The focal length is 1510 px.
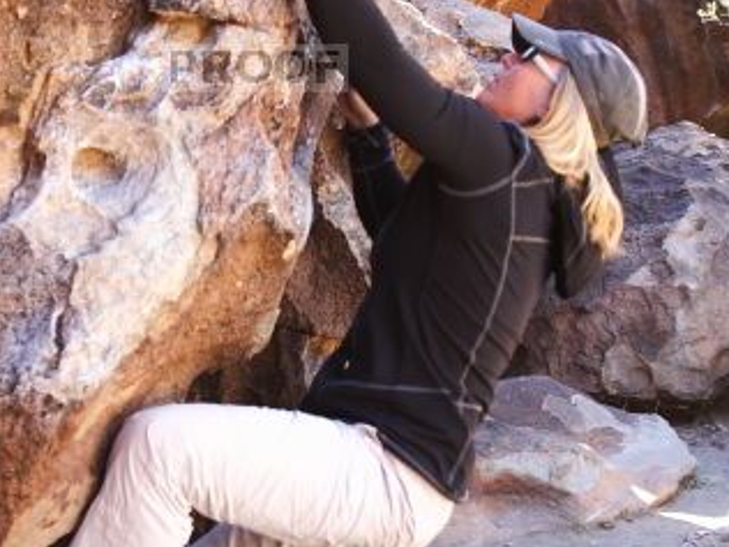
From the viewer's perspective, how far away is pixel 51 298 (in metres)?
2.43

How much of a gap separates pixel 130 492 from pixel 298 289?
39.8 inches

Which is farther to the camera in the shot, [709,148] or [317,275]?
[709,148]

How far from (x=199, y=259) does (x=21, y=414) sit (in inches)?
17.3

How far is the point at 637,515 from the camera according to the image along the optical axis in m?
5.64

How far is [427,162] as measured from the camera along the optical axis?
8.96 ft

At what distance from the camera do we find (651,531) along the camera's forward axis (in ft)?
18.0

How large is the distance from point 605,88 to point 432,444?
74 cm

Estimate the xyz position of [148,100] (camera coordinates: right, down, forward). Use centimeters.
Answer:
(-37, -30, 257)

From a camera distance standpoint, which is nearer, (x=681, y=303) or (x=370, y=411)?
(x=370, y=411)

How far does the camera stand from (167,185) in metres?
2.58

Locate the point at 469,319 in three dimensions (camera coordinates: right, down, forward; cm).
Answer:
(19, 8, 272)

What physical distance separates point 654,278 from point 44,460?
5.19 meters

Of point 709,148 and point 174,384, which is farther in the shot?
point 709,148

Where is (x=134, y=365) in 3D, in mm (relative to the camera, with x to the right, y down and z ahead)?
(-397, 160, 2583)

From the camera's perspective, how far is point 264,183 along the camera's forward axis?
274 centimetres

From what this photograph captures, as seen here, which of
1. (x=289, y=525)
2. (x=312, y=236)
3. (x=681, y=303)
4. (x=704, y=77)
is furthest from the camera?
(x=704, y=77)

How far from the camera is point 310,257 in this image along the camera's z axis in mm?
3417

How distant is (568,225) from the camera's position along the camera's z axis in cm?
279

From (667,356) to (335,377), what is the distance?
455 centimetres

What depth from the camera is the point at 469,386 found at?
8.99 feet

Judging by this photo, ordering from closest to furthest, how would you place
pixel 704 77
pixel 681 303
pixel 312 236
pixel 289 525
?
pixel 289 525 < pixel 312 236 < pixel 681 303 < pixel 704 77

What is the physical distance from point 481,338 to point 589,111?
0.48 m
